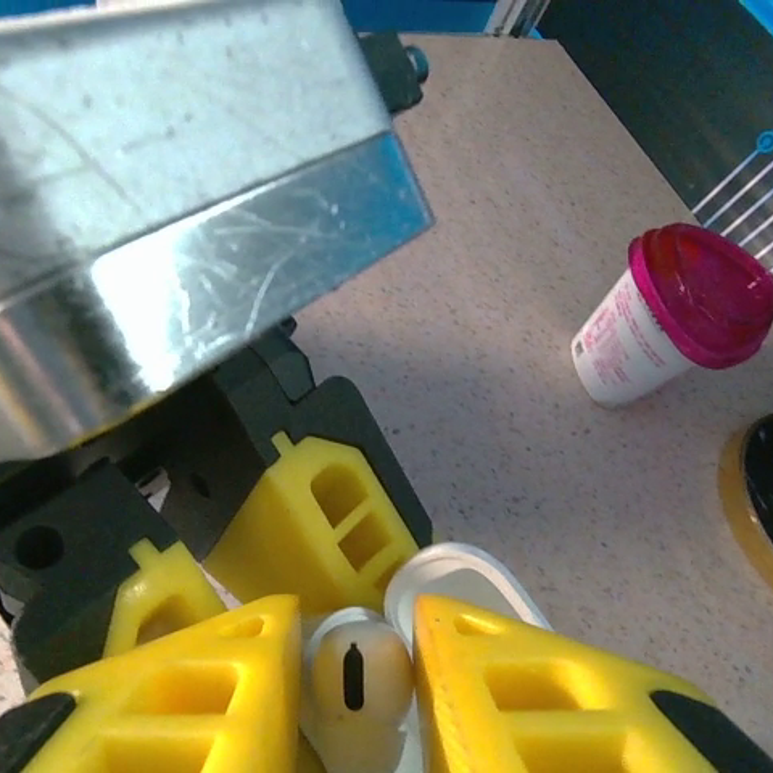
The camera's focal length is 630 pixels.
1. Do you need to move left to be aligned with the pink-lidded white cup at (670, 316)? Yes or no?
No
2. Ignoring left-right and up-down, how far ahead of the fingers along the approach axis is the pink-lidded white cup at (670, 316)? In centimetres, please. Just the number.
27.7
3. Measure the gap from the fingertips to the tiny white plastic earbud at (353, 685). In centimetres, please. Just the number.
0.9
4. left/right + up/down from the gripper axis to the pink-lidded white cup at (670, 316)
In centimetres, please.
right 18.3 / down 4.8
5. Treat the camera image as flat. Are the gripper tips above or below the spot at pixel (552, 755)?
Above
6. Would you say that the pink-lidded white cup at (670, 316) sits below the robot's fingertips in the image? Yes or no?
No
